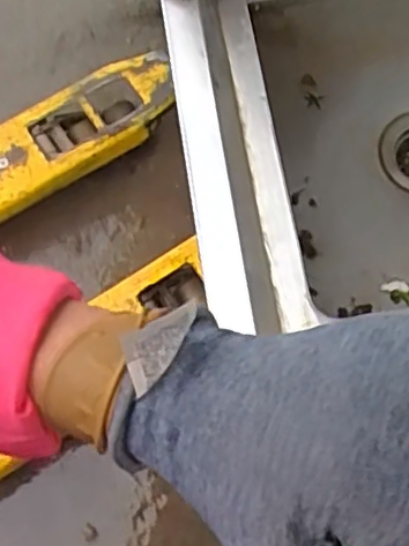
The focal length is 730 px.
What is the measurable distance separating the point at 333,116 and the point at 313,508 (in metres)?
0.713

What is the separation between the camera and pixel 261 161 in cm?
55.6

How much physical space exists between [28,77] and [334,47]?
0.778 metres

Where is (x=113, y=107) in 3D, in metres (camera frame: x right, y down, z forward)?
(-0.162, -0.299, 1.319)

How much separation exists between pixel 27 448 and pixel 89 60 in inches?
50.00

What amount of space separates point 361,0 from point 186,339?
30.10 inches

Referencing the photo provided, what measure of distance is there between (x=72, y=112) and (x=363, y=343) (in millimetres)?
1158

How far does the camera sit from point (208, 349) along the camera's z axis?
0.261 meters

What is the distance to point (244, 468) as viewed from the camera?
21.6cm

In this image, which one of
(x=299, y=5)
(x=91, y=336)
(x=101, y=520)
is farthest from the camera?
(x=101, y=520)

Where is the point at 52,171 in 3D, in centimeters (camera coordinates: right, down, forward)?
(-25.0, -17.0, 122.9)

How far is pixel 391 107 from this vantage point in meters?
0.845

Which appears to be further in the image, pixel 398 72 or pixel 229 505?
pixel 398 72

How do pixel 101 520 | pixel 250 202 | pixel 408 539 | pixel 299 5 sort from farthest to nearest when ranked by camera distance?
pixel 101 520 → pixel 299 5 → pixel 250 202 → pixel 408 539

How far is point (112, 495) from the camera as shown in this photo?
1194mm

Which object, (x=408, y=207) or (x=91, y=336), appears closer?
(x=91, y=336)

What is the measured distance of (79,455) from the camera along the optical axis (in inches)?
48.14

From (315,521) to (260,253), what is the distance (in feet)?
1.102

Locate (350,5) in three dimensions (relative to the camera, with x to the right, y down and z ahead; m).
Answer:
(0.186, -0.342, 0.899)

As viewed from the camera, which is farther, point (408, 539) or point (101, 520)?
point (101, 520)

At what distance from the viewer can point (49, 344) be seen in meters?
0.266

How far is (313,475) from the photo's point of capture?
196 mm

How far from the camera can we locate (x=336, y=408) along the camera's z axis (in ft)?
0.661
